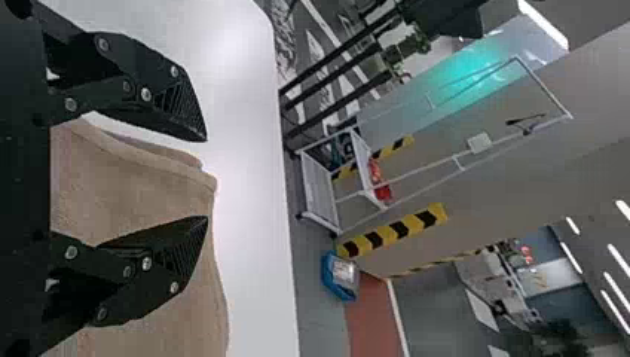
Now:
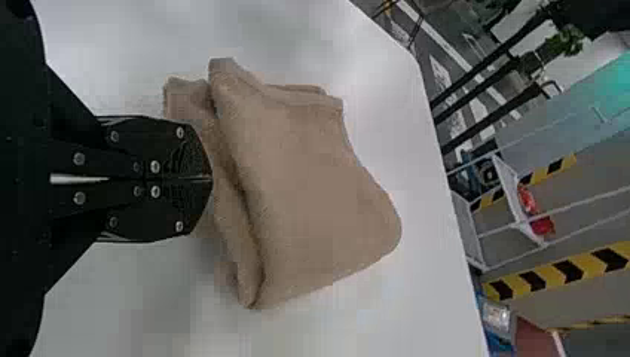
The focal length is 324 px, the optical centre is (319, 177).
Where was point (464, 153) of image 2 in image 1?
[329, 127]
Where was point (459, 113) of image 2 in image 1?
[329, 87]
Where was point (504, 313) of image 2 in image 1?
[351, 267]
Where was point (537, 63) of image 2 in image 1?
[398, 56]
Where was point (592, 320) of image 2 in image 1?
[413, 268]
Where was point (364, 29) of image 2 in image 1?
out of view
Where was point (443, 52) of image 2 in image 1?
[319, 28]
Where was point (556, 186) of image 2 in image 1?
[397, 160]
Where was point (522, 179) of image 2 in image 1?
[374, 153]
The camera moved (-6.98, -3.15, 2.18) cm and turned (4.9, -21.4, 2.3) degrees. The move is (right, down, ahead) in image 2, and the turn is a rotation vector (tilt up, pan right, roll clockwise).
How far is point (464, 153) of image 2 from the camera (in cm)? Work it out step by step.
In image 1: (329, 127)
Lens distortion: small
Without the rotation = (329, 127) rotated by (-4.9, 21.4, -2.3) degrees = (455, 149)
Shift in x = 455 - 464 = -9 px, too small to triangulate
Estimated depth ≈ 269.3 cm
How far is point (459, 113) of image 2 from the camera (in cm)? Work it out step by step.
In image 1: (329, 87)
Lens distortion: small
Without the rotation = (329, 87) rotated by (-4.9, 21.4, -2.3) degrees = (453, 107)
Shift in x = 453 - 459 = -6 px, too small to triangulate
Estimated depth ≈ 360.0 cm
